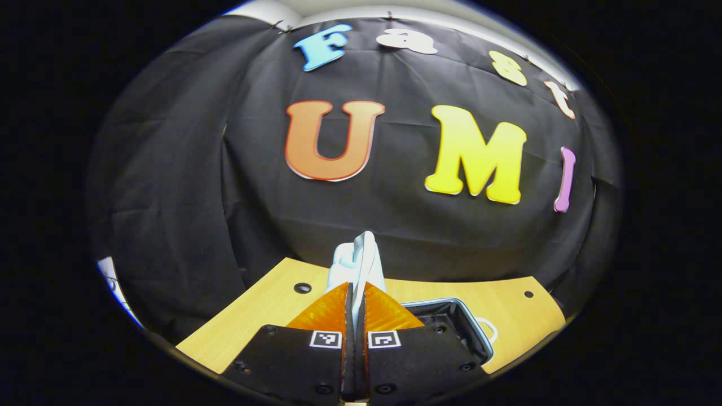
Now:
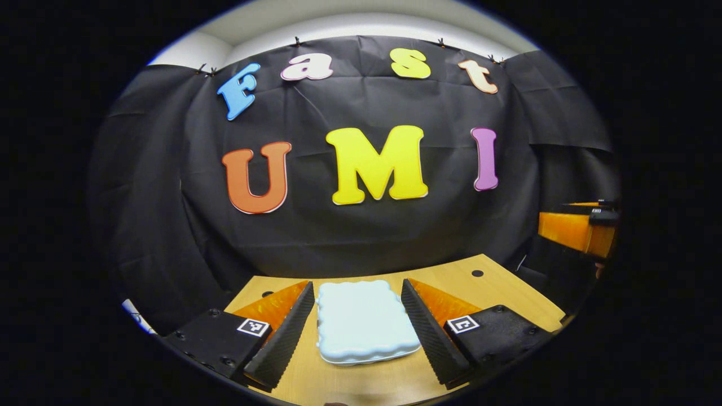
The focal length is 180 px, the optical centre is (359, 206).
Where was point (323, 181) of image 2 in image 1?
[418, 158]
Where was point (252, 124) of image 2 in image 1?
[336, 79]
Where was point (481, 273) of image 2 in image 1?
[532, 294]
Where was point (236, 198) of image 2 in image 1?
[295, 156]
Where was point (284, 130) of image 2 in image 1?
[376, 91]
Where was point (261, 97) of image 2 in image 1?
[351, 55]
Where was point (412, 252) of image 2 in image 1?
[482, 263]
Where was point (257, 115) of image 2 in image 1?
[343, 71]
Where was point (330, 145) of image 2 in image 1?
[436, 119]
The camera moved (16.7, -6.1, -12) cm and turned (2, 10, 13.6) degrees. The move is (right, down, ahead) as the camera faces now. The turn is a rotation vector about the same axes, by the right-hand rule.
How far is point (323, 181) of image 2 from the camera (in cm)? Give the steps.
Match in image 1: (418, 158)
Lens distortion: too large to triangulate
Depth ~ 60.8 cm
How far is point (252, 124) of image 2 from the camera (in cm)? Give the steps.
Match in image 1: (336, 79)
Lens distortion: too large to triangulate
Depth ~ 57.3 cm
